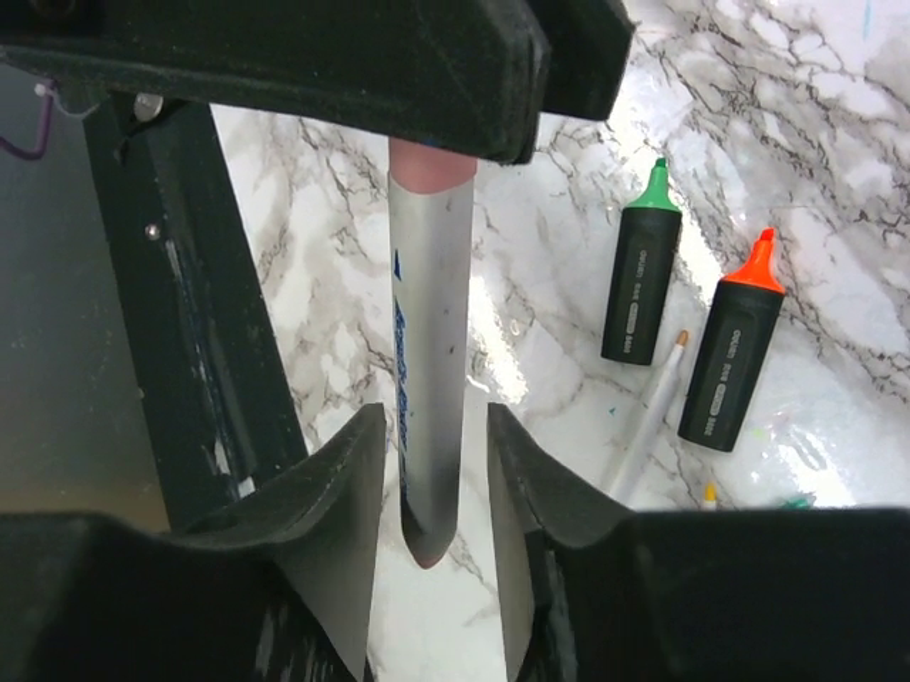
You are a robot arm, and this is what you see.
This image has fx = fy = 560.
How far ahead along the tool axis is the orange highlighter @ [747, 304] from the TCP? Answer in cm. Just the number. 8.5
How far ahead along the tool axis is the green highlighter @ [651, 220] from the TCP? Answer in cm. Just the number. 12.7
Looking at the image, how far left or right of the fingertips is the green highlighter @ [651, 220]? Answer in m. right 0.096
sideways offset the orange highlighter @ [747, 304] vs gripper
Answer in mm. right 131
